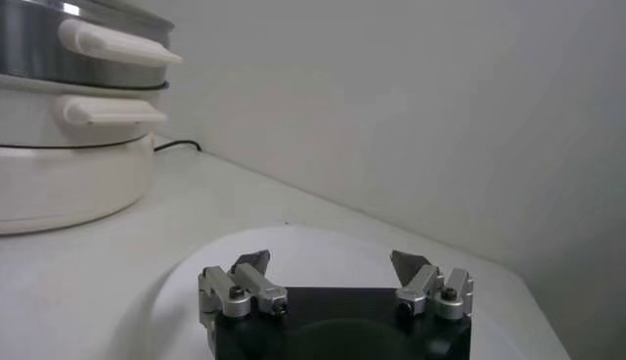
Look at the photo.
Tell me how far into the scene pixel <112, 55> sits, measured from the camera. 26.2 cm
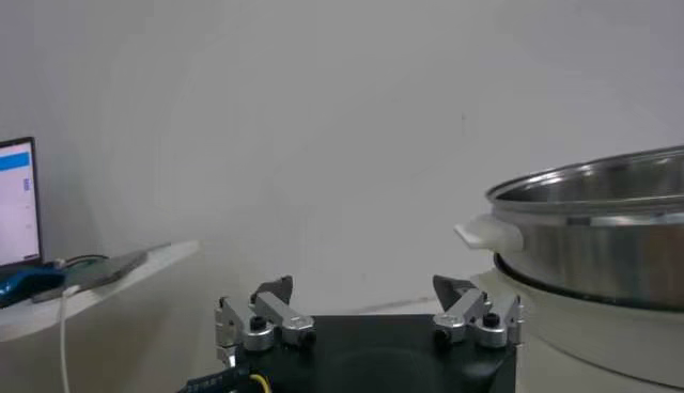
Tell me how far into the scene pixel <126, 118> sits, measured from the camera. 69.7 cm
